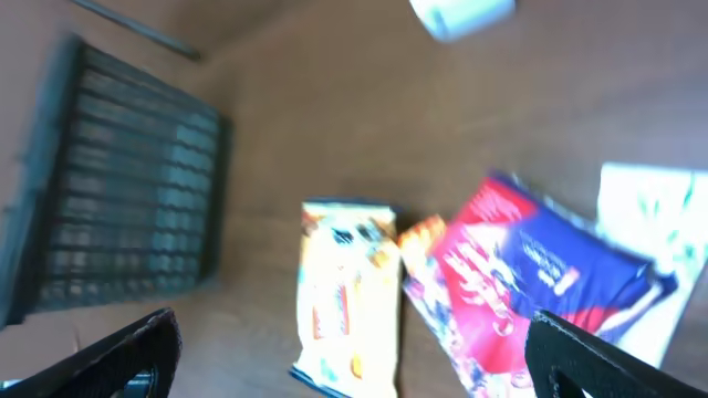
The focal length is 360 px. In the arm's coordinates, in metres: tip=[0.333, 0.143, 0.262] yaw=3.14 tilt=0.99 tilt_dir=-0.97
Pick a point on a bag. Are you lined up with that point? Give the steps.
Bag: at (345, 292)
Where the gripper would land, going straight down: (566, 324)
Offset right in the picture ~ -0.191 m
Offset up in the picture ~ 0.031 m
Picture right, in the arm's axes = (cos(yaw), sin(yaw)) = (cos(3.14), sin(3.14)) = (-1.000, 0.002)
Picture up, in the arm's axes = (-sin(yaw), cos(yaw)) = (-0.002, -1.000)
Move = offset right * picture right + offset up * picture up = -0.191 * (-1.000, 0.002) + 0.031 * (-0.002, -1.000) = (0.191, -0.031) m
New position = tip + move = (0.333, 0.143) + (0.191, -0.031) = (0.524, 0.112) m
Length of the move = sqrt(0.191**2 + (-0.031)**2) = 0.193 m
Lined up (within 0.02 m)? 0.193 >= 0.02, so no
